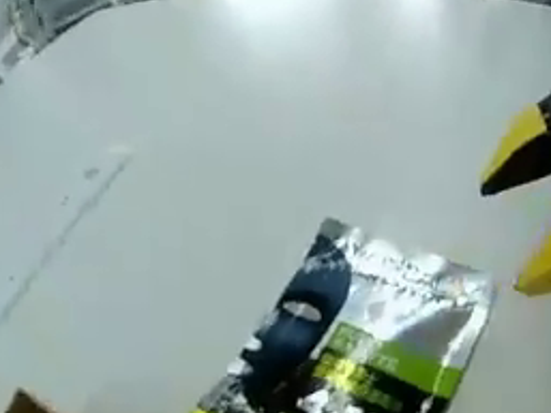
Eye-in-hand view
Operator: What's the distance from my viewpoint to the surface at (82, 193) (cm)? Reply in plain English.
Robot: The z-distance from the camera to the surface at (82, 193) is 41.7 centimetres.
Operator: What's the distance from my viewpoint to the surface at (528, 13) (cm)? Reply in plain English.
Robot: The z-distance from the camera to the surface at (528, 13) is 49.5 centimetres.
Operator: What's the distance from my viewpoint to the surface at (318, 71) (cm)? Reply in plain English.
Robot: The z-distance from the camera to the surface at (318, 71) is 46.4 centimetres.
Operator: What's the distance from my viewpoint to the surface at (95, 153) (cm)? Reply in plain English.
Robot: The z-distance from the camera to the surface at (95, 153) is 46.6 centimetres.
Operator: What's the distance from my viewpoint to the surface at (352, 345) (cm)? Reply in plain English.
Robot: The z-distance from the camera to the surface at (352, 345) is 23.9 centimetres.
